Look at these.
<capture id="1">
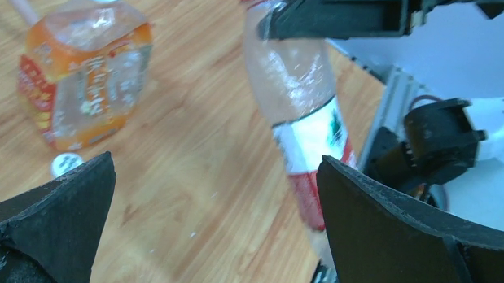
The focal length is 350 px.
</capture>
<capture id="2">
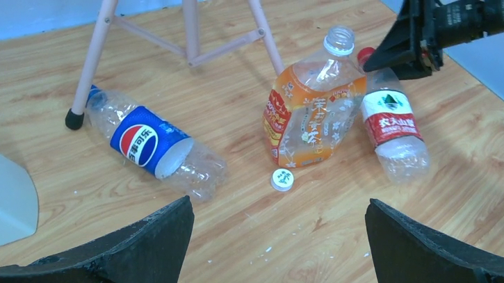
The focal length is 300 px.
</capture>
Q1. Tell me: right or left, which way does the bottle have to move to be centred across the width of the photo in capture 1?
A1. Right.

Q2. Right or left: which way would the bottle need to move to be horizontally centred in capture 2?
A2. Right.

